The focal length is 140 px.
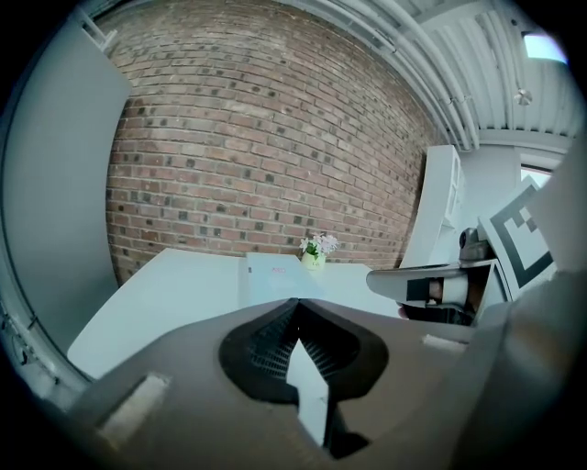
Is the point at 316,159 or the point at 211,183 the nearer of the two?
the point at 211,183

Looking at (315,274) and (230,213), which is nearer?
(230,213)

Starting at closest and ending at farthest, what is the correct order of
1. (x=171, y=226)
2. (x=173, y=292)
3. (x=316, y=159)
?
(x=173, y=292) → (x=171, y=226) → (x=316, y=159)

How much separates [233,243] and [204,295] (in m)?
0.306

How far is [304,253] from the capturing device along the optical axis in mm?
721

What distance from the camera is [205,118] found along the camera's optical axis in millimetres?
435

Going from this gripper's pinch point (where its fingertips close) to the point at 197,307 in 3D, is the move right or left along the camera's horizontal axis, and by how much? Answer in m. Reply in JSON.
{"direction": "left", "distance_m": 0.275}

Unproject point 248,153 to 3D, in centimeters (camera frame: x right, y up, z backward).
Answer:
(-20.5, 34.7, -54.4)

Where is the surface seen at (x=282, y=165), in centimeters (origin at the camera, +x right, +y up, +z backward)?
(-5.9, 31.3, -60.9)

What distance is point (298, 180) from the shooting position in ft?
2.145

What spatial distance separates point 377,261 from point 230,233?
3.650 ft

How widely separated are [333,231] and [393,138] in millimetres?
872

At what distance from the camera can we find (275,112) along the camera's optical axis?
52.2cm

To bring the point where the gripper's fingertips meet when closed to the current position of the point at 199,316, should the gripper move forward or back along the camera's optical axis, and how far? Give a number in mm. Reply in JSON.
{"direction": "forward", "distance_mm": 175}

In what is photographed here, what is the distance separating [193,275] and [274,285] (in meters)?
0.306

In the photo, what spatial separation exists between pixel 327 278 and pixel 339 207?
409 millimetres

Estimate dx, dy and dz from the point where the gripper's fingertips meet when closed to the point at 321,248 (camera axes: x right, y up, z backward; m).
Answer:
(0.116, -0.020, -0.521)

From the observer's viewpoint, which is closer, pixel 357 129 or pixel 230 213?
pixel 230 213

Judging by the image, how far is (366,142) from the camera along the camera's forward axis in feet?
2.366

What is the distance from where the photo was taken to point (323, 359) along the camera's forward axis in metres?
0.073

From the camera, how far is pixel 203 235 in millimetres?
573

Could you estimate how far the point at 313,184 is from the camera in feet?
2.252

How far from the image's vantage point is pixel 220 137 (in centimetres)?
48.3

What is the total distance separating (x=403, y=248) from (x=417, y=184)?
24.96 inches

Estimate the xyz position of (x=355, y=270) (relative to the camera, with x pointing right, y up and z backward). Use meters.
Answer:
(0.379, -0.236, -0.807)

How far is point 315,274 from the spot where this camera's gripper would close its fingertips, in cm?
57.8

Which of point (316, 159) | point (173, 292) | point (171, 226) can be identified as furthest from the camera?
point (316, 159)
